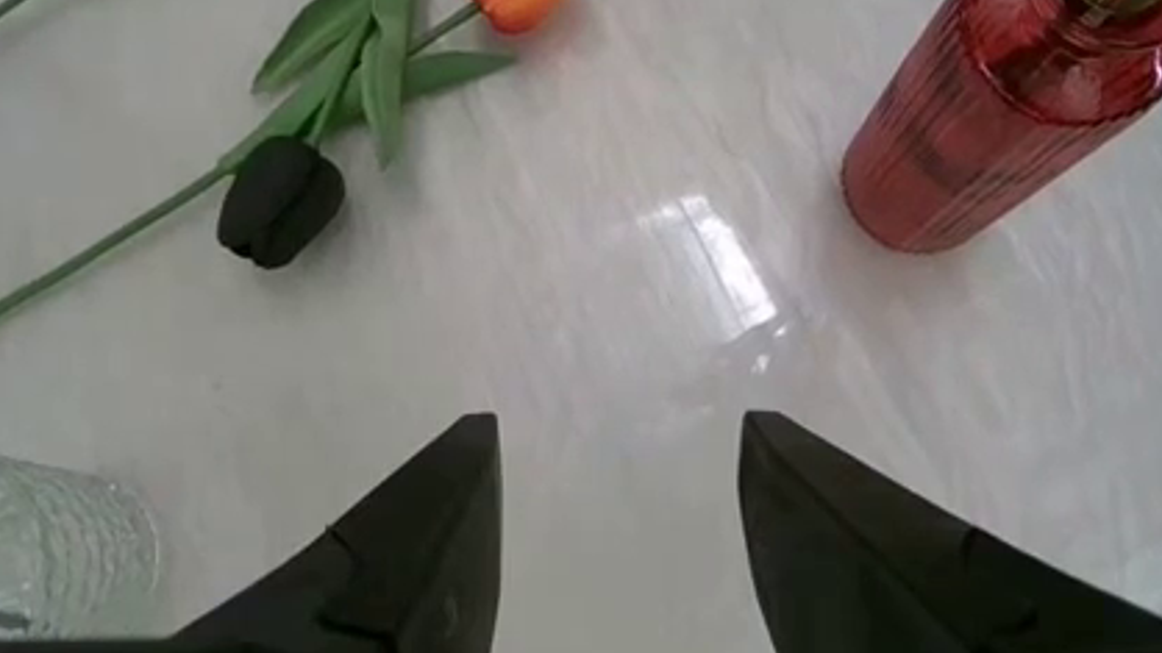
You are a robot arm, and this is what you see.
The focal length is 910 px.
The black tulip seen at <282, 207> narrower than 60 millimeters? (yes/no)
Yes
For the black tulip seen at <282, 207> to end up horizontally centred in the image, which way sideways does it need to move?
Right
